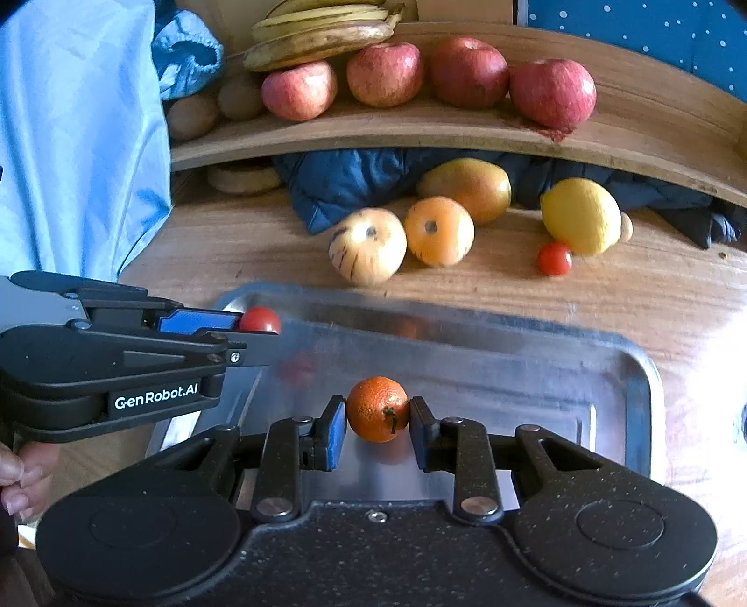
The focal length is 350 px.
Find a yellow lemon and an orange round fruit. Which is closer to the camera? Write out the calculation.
Yellow lemon: pixel (579, 211), depth ~ 19.8 cm
Orange round fruit: pixel (377, 407), depth ~ 12.9 cm
Depths: 12.9 < 19.8
Answer: orange round fruit
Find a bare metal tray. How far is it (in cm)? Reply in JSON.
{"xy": [494, 370], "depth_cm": 19.2}
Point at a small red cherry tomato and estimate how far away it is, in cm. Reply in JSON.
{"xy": [553, 257], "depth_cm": 21.1}
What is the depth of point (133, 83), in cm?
20.7
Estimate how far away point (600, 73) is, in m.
0.211
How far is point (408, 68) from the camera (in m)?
0.216
